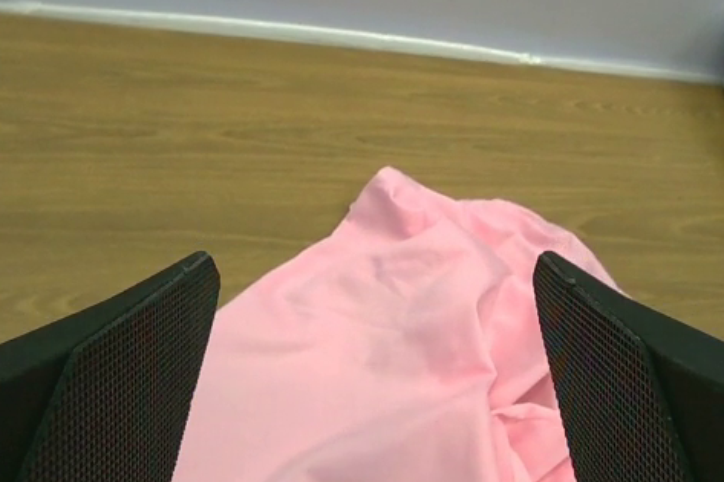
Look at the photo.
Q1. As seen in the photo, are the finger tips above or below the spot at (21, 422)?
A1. above

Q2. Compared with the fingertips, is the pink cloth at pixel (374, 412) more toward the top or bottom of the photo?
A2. bottom

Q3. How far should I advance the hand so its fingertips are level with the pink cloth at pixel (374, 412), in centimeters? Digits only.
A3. 5.8

